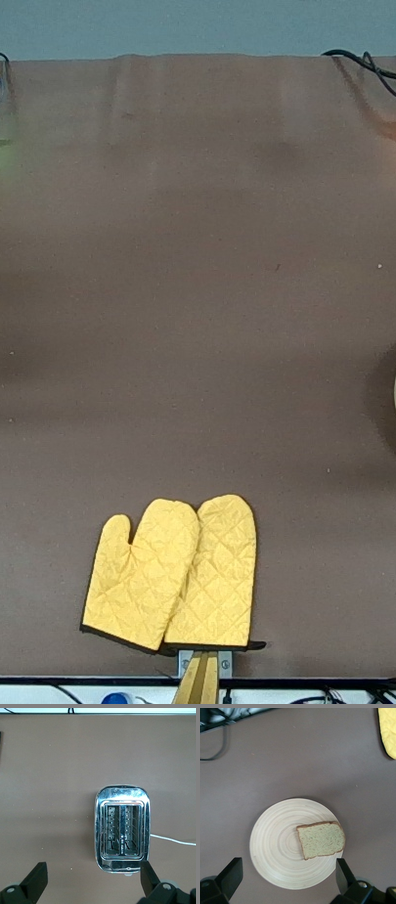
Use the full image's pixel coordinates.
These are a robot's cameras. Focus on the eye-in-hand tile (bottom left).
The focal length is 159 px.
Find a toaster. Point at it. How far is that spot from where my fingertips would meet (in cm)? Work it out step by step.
Where the fingertips would meet: pixel (93, 864), depth ≈ 16.4 cm
Toaster: pixel (122, 828), depth ≈ 44.0 cm
Ahead = object depth - fingertip depth = 44.0 - 16.4 = 27.6 cm
Right of the fingertips ≈ 6.2 cm
Down from the fingertips ≈ 0.1 cm
Straight-line distance = √(ahead² + right² + down²) = √(27.6² + 6.2² + 0.1²) = 28.3 cm
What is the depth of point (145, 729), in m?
0.601
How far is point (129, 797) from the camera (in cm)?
43.2
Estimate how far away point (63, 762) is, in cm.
60.9
